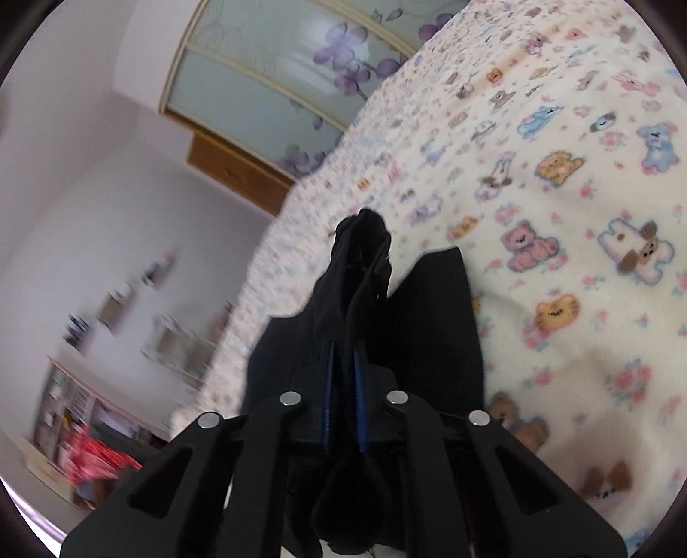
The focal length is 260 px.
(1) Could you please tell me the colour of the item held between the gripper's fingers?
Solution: Black
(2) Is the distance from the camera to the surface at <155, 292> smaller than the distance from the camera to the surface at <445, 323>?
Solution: No
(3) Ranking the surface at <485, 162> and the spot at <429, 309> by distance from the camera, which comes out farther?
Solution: surface at <485, 162>
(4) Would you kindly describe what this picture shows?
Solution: A gripper is holding a dark piece of cloth over a bed-like surface covered in pale fabric printed with cartoon animals, with shelves on the wall and a flower-decorated panel in the background.
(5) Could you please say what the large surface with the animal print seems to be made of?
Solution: It seems to be made of soft fabric.
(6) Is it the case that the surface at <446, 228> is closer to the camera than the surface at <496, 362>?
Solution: No
